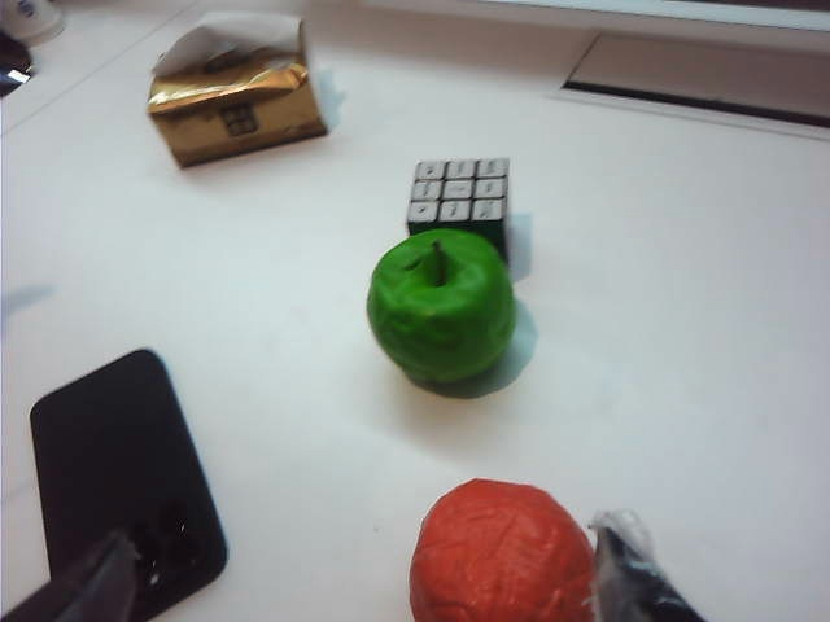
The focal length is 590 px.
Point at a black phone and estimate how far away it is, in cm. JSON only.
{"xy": [119, 469], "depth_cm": 31.9}
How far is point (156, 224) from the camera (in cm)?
47.1
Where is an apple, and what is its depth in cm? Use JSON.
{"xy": [442, 307], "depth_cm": 28.0}
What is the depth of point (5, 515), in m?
0.32
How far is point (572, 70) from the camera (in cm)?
51.5
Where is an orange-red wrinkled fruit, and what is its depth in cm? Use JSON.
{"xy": [502, 556], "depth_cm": 20.3}
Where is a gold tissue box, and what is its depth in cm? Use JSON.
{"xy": [231, 106], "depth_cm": 48.0}
